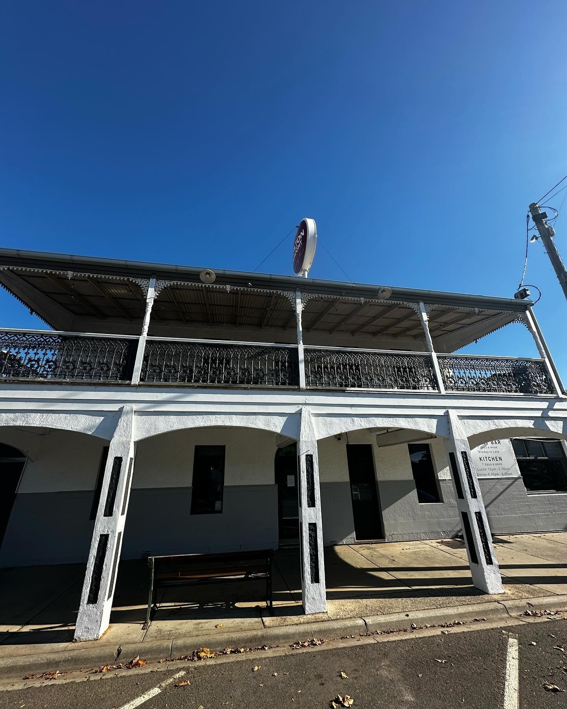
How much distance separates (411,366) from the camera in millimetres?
7461

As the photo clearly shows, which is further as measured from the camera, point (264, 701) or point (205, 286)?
point (205, 286)

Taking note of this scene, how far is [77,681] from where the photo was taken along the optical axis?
12.1 ft

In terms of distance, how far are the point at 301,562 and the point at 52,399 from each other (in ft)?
17.2

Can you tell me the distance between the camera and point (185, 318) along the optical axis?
9.56 metres

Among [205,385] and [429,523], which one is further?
[429,523]

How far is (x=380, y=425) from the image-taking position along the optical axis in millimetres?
6492

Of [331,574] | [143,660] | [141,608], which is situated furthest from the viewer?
[331,574]

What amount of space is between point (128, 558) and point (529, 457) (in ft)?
42.4

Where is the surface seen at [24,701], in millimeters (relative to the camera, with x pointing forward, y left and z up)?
(3352, 2818, -3778)

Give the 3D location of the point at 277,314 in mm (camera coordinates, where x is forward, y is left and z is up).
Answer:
(9383, 186, 1218)

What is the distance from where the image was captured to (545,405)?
291 inches

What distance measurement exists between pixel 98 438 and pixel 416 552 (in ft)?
30.0

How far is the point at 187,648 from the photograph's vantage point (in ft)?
13.8

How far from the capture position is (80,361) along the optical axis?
5.95m

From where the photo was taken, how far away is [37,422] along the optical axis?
17.8ft

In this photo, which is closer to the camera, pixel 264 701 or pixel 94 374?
pixel 264 701

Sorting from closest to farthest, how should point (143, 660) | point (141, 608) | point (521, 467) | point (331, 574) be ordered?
point (143, 660), point (141, 608), point (331, 574), point (521, 467)

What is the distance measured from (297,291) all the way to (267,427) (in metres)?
3.33

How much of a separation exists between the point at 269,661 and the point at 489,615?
372 cm

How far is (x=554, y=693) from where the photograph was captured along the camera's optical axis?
328cm

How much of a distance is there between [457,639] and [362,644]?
4.50 ft

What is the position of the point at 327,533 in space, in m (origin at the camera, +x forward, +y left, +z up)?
(8.90, -1.28, -5.17)
